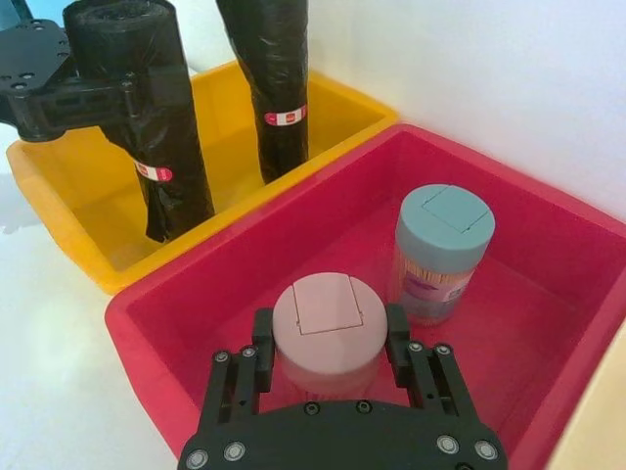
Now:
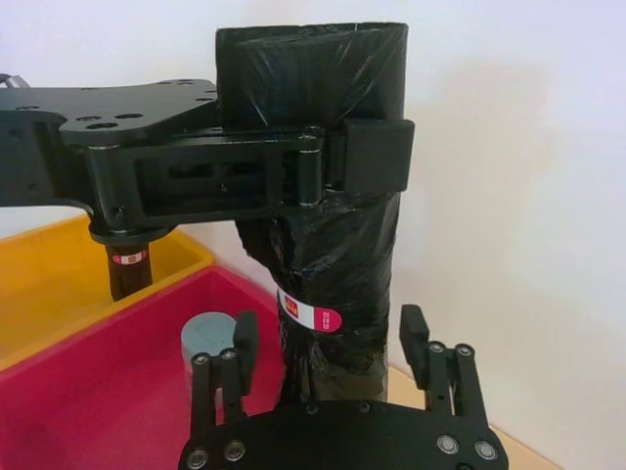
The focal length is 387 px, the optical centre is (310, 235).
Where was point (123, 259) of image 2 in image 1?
[278, 119]
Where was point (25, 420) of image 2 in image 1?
[195, 330]
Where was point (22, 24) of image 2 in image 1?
out of view
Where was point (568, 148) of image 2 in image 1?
out of view
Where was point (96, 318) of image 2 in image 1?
[263, 197]
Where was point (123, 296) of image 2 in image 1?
[277, 173]
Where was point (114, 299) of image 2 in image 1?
[265, 178]
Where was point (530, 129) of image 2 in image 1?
out of view
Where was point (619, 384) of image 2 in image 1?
out of view
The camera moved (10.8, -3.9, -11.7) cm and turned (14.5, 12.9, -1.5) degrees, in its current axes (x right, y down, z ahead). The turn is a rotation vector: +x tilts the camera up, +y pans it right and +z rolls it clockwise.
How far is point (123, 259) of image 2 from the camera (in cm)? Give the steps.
Match in image 1: (278, 119)
Lens distortion: small
Corrected for the turn = (278, 119) rotated by (-14.5, -12.9, 1.5) degrees = (192, 216)
Parallax in x = 192 - 123 = 69 px
Pixels from centre = 192 - 310 = -118 px
Depth = (focal length · move right - pixels from centre · move ahead) / parallax = (387 · 10.8 - (-118) · (-11.7)) / 69 = (4179.6 - 1380.6) / 69 = 2799 / 69 = 40.6 cm
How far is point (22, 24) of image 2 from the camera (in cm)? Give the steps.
Match in image 1: out of view, so can't triangulate
Depth by eye ≈ 54.1 cm
